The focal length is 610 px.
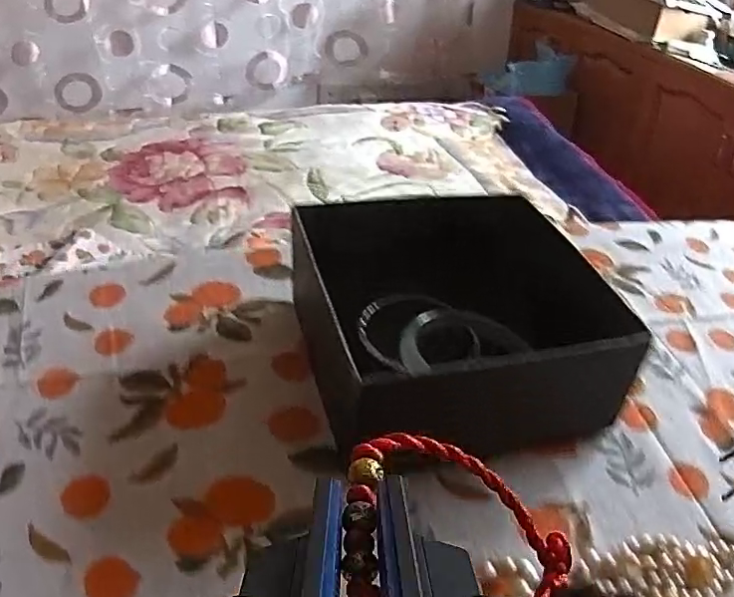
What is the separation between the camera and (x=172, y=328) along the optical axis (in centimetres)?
30.4

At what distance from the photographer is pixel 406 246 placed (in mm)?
320

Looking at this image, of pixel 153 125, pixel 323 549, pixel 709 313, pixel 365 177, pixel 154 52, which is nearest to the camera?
pixel 323 549

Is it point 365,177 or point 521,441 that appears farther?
point 365,177

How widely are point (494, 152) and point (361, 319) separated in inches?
42.70

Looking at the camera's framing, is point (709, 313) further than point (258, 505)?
Yes

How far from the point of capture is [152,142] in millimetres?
1199

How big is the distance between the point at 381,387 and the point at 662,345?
0.660ft

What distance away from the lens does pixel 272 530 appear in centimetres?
21.2

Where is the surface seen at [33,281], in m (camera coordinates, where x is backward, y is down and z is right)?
(-0.328, -0.013, -0.199)

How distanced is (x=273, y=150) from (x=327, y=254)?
934 millimetres

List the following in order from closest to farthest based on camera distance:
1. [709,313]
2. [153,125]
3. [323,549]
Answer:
[323,549]
[709,313]
[153,125]

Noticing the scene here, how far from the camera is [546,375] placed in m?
0.222

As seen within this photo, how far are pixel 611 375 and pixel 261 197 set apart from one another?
0.860 meters

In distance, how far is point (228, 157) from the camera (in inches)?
44.97

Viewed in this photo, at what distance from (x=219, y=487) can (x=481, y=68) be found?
2.274 metres

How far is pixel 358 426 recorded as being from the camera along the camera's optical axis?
211mm

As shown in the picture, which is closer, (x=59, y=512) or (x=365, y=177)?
(x=59, y=512)

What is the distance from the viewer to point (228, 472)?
23.3cm

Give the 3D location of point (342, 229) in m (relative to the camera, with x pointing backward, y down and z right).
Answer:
(-0.306, -0.034, -0.012)

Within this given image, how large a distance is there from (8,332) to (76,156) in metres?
0.983

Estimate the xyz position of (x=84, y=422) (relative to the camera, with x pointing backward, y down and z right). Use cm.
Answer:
(-24.6, 5.3, -12.5)

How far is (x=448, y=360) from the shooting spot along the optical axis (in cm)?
27.9
